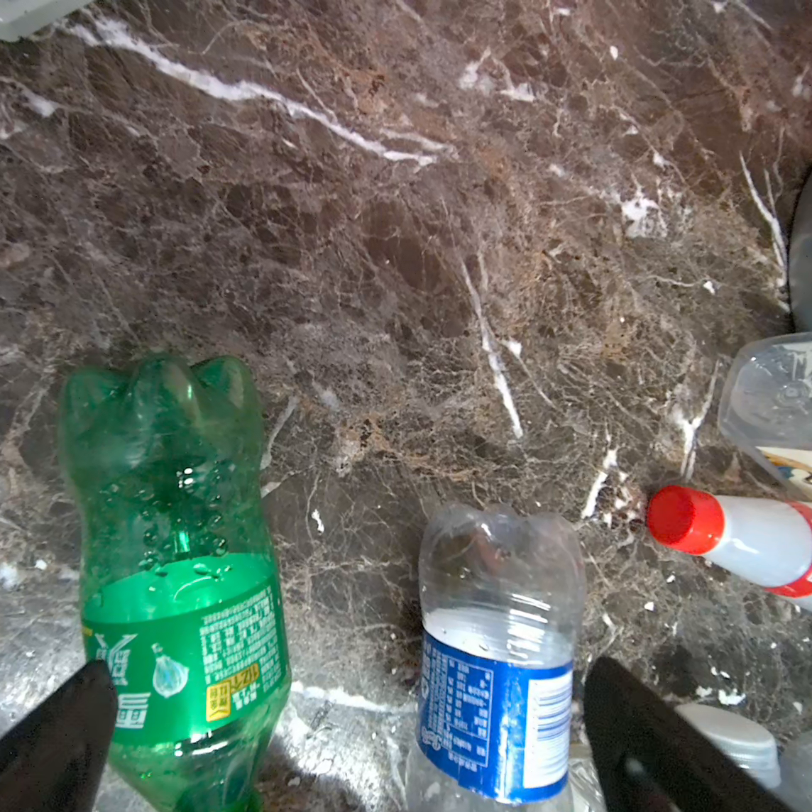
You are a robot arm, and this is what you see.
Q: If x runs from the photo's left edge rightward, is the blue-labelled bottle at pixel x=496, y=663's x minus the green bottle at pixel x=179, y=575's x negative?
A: no
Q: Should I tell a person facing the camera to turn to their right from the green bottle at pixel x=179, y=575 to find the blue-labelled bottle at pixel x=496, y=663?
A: no
